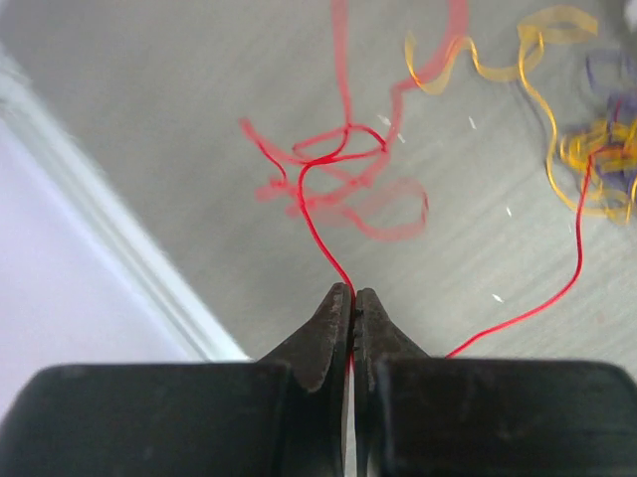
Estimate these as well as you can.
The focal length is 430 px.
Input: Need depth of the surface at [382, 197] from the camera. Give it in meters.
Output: 0.354
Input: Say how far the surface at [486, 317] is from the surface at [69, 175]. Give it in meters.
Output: 0.457
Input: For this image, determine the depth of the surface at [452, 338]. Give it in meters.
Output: 0.350
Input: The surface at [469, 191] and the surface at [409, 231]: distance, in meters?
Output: 0.057
